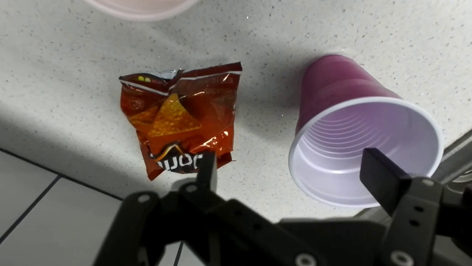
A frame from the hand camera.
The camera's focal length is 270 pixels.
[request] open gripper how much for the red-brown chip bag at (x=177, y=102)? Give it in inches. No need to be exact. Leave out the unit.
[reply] 4
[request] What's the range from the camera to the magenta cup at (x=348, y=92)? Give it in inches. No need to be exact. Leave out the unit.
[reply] 7
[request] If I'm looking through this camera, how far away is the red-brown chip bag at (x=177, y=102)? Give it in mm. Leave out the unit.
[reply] 234
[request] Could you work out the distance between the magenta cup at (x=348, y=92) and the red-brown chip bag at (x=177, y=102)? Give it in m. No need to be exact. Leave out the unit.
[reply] 0.14
